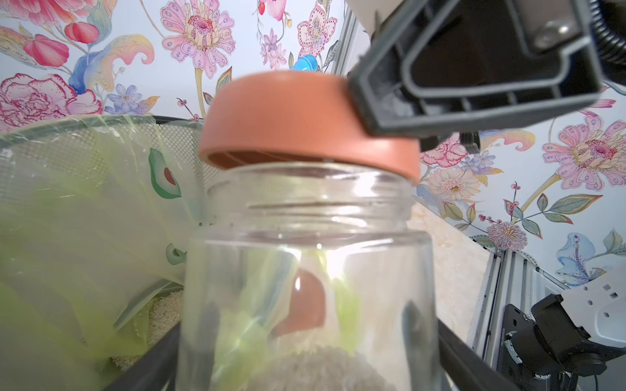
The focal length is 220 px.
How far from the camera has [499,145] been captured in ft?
1.92

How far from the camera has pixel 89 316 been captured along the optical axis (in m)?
0.23

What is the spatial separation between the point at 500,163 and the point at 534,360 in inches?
16.93

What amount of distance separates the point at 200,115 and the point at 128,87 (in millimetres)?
147

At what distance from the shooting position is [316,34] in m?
0.67

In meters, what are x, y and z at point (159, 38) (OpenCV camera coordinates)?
(-0.280, -0.265, 0.408)

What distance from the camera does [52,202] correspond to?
7.34 inches

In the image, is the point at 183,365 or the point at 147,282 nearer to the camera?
the point at 183,365

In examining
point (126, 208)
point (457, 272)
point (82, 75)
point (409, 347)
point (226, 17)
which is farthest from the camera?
point (457, 272)

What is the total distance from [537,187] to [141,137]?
826 millimetres

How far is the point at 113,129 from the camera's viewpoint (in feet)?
0.68

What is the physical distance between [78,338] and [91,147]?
18.6 cm

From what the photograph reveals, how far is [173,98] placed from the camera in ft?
1.57

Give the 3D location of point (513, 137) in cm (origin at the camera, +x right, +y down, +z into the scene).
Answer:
(52.0, -12.8, 56.1)

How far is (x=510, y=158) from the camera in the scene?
0.58 metres

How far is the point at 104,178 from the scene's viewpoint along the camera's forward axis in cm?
21.3

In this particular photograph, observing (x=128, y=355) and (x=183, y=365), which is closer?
(x=183, y=365)
